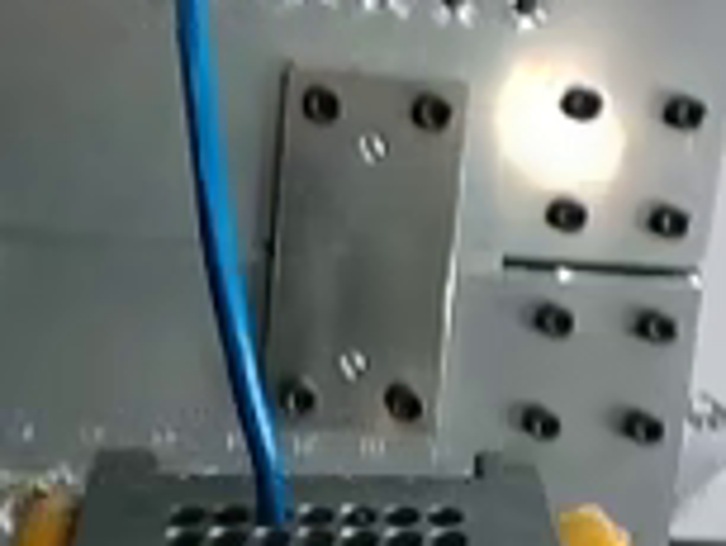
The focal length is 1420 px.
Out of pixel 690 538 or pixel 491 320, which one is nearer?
pixel 491 320

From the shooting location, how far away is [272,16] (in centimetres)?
38.3

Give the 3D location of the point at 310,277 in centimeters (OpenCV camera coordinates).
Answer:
(-1.4, 0.1, 39.5)

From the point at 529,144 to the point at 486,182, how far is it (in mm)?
16

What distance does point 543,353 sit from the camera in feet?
1.356

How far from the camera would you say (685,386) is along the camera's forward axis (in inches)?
16.58

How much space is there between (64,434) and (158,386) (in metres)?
0.030

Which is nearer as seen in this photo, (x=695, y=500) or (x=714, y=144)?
(x=714, y=144)

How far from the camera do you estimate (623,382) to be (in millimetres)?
418

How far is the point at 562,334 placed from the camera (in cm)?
41.1

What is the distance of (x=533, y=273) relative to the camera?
16.10 inches

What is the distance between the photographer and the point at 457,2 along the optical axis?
0.391m

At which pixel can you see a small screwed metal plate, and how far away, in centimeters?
(367, 258), 39.5 centimeters

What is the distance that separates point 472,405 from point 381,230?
5.9cm

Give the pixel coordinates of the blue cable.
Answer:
[211,154]

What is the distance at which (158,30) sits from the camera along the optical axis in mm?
379

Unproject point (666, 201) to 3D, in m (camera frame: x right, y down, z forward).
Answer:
(0.086, -0.020, 0.412)

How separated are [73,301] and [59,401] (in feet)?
0.094

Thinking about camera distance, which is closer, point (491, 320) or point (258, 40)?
point (258, 40)
